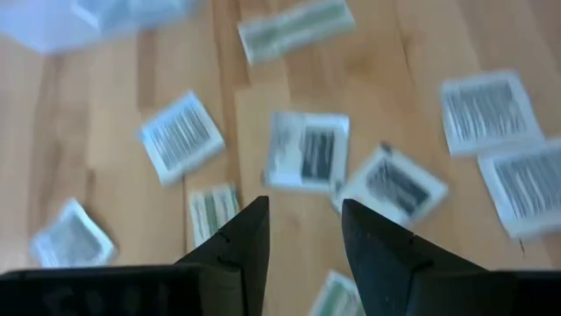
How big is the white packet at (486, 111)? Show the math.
Physical size: about 5.5 cm
Endpoints: (442, 120), (530, 103)
Size in the image = sqrt((530 - 442)^2 + (120 - 103)^2) = 90 px
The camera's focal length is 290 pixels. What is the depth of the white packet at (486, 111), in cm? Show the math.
Distance = focal length * physical size / size in the image = 290 * 5.5 / 90 = 17.7 cm
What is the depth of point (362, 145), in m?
0.195
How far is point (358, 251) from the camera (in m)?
0.089
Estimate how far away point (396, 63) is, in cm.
20.5
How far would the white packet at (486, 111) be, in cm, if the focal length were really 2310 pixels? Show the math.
Distance = focal length * physical size / size in the image = 2310 * 5.5 / 90 = 141.2 cm
